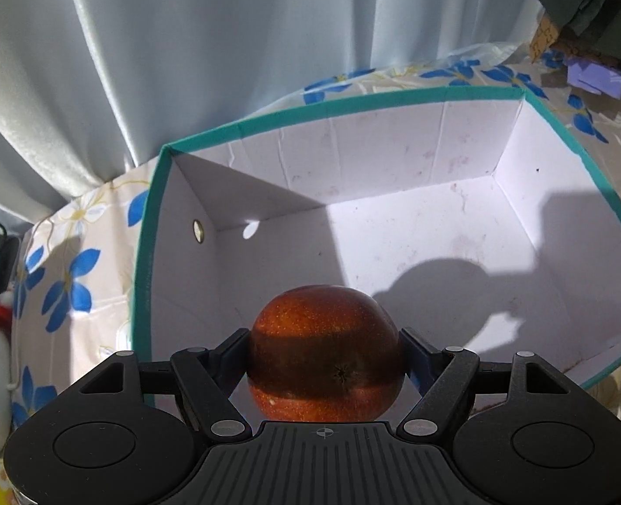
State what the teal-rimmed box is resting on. The box is on a pale covering with blue flowers.
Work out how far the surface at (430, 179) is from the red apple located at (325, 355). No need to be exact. about 23cm
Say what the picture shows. A black gripper is holding a reddish-brown fruit at an open white box with a teal rim, on a floral-patterned covering.
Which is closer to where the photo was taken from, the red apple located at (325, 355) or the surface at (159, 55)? the red apple located at (325, 355)
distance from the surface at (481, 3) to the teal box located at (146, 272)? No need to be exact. about 55cm
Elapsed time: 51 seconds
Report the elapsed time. 51 seconds
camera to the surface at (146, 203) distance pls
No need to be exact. about 18cm
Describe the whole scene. A black two-fingered gripper holds a round, reddish-brown fruit over a white box with teal edging. The box sits on a pale cloth printed with blue flowers, with a shiny grey-blue curtain behind it. Bright light casts strong shadows across the inside of the box.
